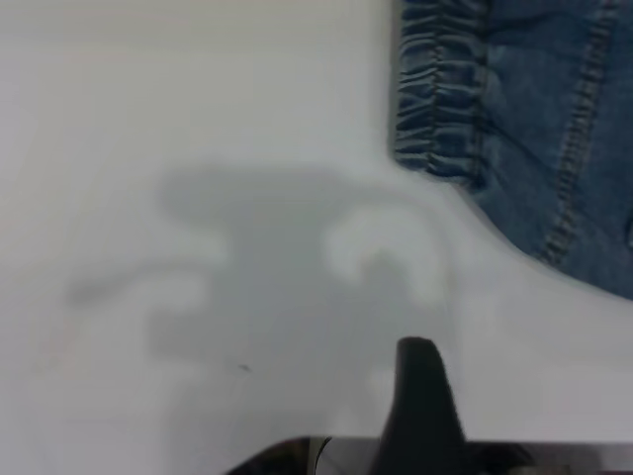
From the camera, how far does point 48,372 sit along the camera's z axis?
28.1 centimetres

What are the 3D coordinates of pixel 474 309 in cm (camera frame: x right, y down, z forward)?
(7.8, 3.3, 31.2)

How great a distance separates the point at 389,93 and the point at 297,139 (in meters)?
0.053

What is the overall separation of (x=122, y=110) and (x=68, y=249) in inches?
2.79

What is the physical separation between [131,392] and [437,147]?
185 millimetres

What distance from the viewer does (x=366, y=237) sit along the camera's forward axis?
0.306 meters

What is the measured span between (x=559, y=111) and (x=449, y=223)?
0.077m

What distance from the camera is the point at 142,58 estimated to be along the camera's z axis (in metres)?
0.294

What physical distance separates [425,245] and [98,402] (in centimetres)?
17.5

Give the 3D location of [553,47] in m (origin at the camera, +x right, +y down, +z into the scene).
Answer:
(0.113, -0.097, 0.301)

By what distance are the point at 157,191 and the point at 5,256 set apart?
0.074 m

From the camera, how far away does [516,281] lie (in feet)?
1.038

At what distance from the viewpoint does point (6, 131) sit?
0.285 metres

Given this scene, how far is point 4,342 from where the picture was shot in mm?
279

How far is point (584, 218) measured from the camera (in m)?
0.308

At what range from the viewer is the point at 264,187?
0.301m

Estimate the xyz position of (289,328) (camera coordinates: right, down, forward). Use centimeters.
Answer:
(-1.7, 4.1, 29.8)

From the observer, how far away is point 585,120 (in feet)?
1.011
